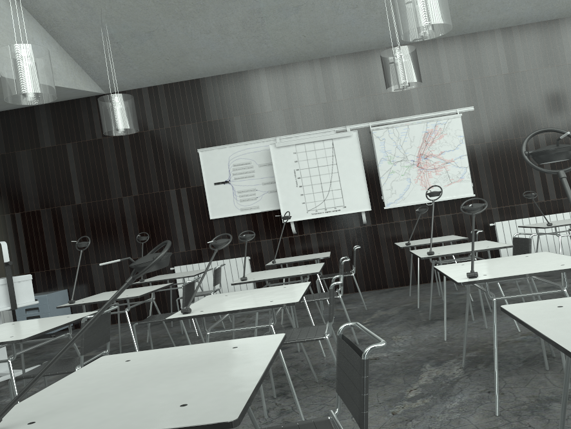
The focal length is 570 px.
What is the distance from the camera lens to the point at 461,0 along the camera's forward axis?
7.01m

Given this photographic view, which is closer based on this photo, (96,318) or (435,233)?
(96,318)

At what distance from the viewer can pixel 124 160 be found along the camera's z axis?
26.7ft

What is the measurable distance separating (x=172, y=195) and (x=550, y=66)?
5425mm

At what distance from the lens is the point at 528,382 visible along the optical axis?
3.13 metres

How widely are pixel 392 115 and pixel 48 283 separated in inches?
212

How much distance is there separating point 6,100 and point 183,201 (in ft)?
12.5

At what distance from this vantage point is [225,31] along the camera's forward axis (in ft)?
23.4

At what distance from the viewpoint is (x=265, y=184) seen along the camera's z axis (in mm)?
7864

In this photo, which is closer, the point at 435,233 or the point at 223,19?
the point at 223,19

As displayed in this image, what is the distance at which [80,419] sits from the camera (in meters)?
1.39

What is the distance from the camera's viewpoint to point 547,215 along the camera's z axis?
7385mm

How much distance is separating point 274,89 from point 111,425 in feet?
22.9

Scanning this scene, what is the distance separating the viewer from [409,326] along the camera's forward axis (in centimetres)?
508

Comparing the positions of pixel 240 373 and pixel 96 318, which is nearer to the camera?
pixel 96 318

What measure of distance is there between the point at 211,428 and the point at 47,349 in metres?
6.23

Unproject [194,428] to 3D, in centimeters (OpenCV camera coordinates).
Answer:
(-19, 45, 122)

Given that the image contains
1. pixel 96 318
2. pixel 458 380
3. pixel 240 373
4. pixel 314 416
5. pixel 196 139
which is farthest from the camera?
pixel 196 139

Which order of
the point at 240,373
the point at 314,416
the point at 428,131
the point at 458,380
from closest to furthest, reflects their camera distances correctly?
1. the point at 240,373
2. the point at 314,416
3. the point at 458,380
4. the point at 428,131

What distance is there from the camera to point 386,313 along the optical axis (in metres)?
5.85

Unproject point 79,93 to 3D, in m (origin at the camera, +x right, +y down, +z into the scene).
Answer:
(-2.76, -1.62, 7.72)

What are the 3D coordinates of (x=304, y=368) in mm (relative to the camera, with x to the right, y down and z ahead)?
(139, 1116, 4151)

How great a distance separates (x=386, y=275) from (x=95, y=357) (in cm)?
494
